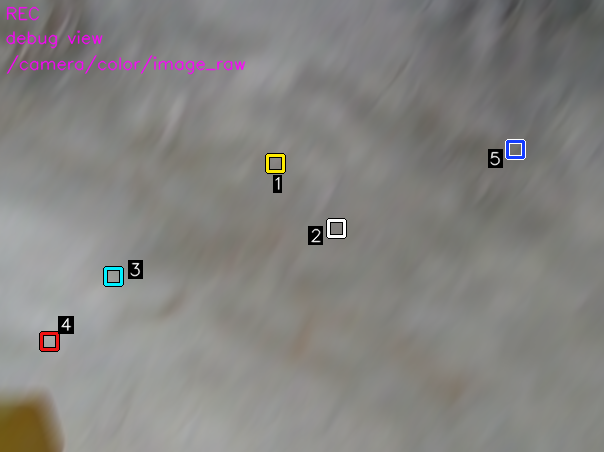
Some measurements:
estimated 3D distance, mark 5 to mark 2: 6.6 centimetres
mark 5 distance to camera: 23.5 centimetres
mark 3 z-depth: 26.5 centimetres
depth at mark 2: 24.7 centimetres
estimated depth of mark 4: 26.7 centimetres
